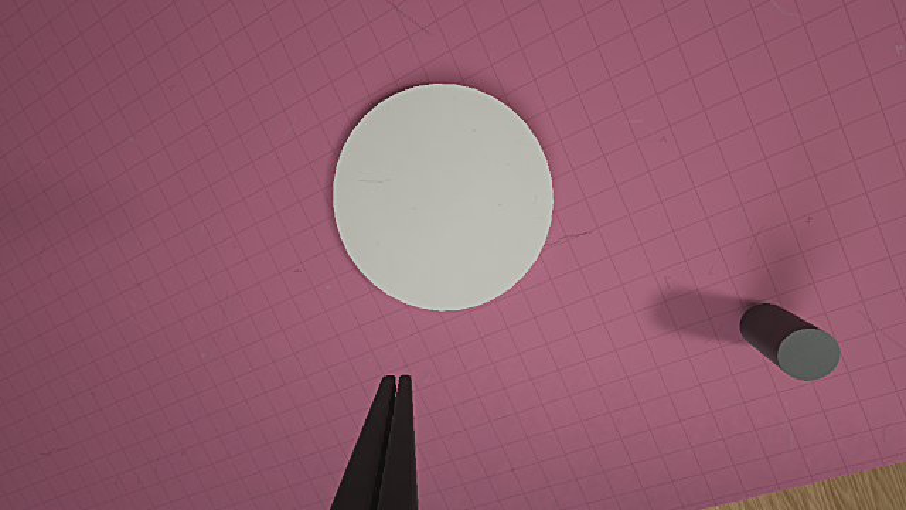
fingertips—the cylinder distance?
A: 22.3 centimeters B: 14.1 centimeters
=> B
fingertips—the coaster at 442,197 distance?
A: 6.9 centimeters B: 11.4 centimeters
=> B
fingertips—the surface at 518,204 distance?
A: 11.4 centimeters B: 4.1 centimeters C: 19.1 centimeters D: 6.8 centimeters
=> A
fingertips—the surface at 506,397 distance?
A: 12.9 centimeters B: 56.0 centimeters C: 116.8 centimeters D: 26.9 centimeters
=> A
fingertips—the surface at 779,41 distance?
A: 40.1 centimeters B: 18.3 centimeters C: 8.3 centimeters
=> B
